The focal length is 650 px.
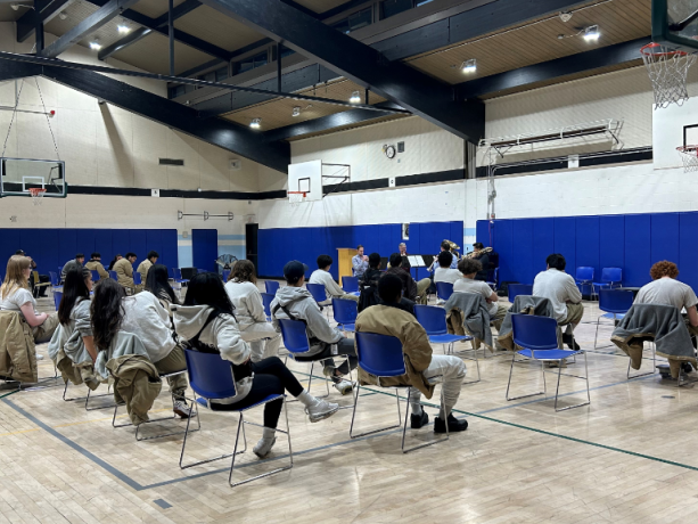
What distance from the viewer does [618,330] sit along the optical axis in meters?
6.18

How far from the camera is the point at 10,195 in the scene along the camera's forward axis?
1733 cm

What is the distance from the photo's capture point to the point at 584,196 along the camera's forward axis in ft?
47.6

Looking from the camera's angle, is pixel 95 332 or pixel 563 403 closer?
pixel 95 332

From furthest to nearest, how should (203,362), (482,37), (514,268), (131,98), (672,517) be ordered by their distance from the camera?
1. (131,98)
2. (514,268)
3. (482,37)
4. (203,362)
5. (672,517)

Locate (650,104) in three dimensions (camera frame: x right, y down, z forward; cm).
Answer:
(604, -316, 1310)

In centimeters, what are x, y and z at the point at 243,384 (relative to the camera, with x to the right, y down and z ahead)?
(-63, 72, 385)

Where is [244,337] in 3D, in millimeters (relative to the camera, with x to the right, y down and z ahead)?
(-803, 580, 4981)

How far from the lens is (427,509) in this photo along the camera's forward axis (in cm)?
332

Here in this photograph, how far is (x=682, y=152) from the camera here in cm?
1173

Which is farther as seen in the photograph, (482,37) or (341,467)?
(482,37)

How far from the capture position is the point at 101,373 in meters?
4.68

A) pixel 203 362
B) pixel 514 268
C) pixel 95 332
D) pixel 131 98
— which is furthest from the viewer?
pixel 131 98

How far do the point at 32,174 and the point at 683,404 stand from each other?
57.0 ft

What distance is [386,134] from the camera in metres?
19.2

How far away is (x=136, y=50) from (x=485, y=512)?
774 inches

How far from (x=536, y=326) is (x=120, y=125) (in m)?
18.9

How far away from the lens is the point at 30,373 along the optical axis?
20.2 ft

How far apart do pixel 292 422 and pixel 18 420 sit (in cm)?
220

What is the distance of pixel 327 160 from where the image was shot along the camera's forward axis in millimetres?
21385

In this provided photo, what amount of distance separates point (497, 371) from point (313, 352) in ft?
7.32

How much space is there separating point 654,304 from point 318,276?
12.9ft

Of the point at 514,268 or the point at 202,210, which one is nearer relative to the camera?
the point at 514,268
